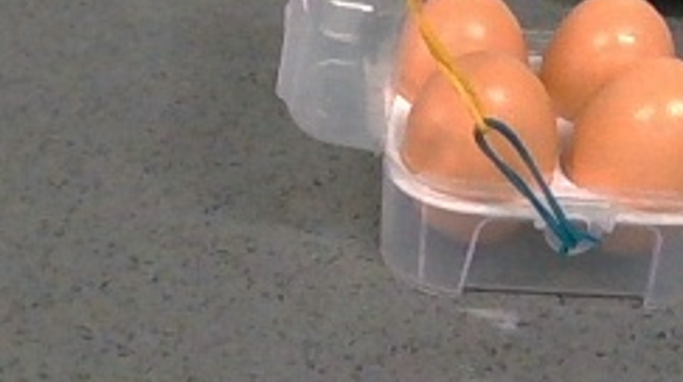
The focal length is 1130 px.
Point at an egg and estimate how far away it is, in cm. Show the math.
Position in the image: (647, 141)
Edges: (629, 203), (677, 60)
Apparent size = √((677 - 629)² + (203 - 60)²) = 151 px
Actual size ≈ 4.2 cm
Distance from the camera = focal length × actual size / apparent size = 1130 × 4.2 / 151 = 31.4 cm
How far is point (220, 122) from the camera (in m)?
0.397
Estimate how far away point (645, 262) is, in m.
0.308
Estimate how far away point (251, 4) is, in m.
0.490
